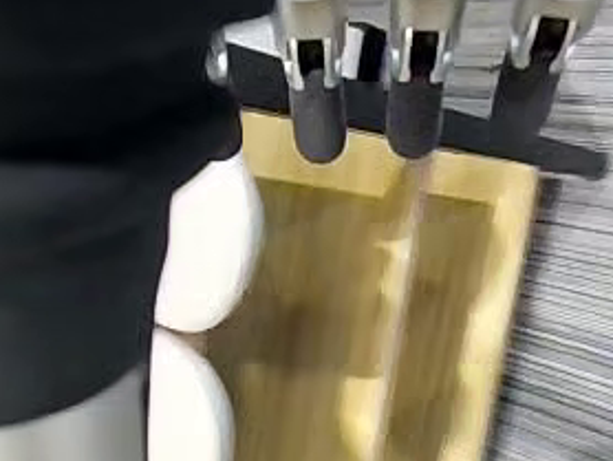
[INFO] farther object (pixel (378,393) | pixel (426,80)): pixel (378,393)
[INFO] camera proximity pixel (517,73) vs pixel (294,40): pixel (294,40)
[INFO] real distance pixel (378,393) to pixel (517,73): 33.1 centimetres
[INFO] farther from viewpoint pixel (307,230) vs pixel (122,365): pixel (307,230)
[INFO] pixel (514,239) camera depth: 61.3 centimetres
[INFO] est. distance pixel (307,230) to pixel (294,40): 34.6 centimetres
